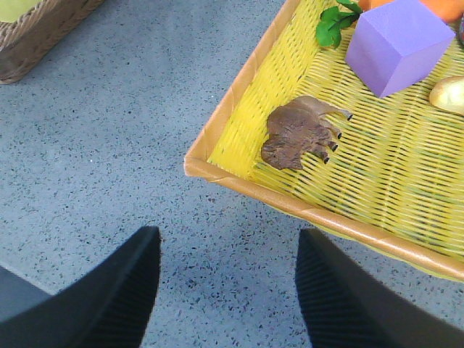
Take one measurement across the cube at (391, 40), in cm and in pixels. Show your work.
Real size ≈ 8.8 cm
Edges: (362, 13), (427, 75)
Size in pixels = sqrt((427 - 362)^2 + (75 - 13)^2) = 90 px
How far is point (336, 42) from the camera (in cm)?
37.8
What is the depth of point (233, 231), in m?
0.283
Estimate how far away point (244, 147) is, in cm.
28.2
